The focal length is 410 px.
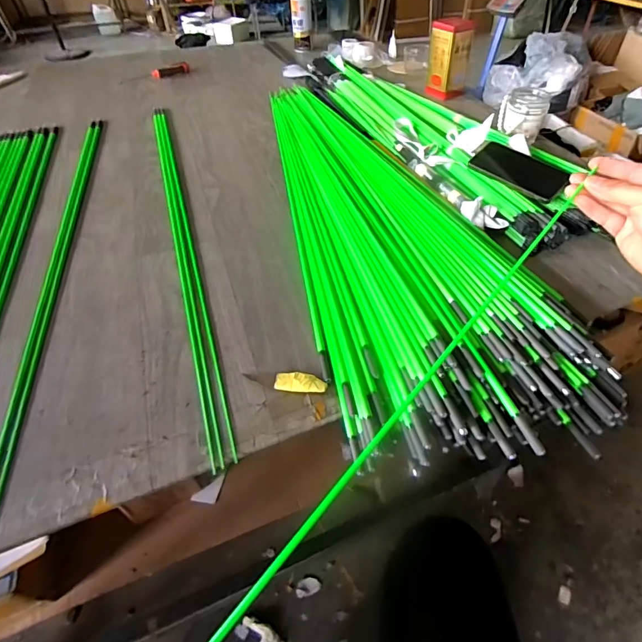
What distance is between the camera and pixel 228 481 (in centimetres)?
109.6

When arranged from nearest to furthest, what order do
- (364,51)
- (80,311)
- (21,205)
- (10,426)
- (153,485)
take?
(153,485), (10,426), (80,311), (21,205), (364,51)

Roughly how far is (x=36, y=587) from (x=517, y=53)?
2.81 m

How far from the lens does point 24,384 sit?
52.3 cm

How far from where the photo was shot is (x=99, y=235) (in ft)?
2.32

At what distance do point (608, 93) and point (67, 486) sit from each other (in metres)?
2.88

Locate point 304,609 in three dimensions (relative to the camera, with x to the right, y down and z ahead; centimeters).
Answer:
(-3.0, 66.3, 103.1)

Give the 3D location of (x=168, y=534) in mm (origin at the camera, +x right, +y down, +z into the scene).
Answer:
(-349, 489, 1042)

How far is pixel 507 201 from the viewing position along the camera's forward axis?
640mm

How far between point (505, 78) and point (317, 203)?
207.9cm

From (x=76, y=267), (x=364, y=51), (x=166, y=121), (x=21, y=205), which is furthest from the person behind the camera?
(x=364, y=51)

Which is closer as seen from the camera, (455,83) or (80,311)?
(80,311)

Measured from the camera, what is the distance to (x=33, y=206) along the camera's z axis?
2.562ft

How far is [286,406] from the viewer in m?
0.47

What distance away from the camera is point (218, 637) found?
0.29 metres

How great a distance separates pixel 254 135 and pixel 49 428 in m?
0.71

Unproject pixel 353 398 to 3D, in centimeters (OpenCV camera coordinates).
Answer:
(3.7, 8.1, 44.8)

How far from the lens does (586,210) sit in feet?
1.11

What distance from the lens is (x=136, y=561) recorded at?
1.01m

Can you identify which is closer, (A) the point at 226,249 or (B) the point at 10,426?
(B) the point at 10,426

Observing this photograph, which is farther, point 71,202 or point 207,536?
point 207,536

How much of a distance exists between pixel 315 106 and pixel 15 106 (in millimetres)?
853

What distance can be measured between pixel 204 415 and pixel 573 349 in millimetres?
409
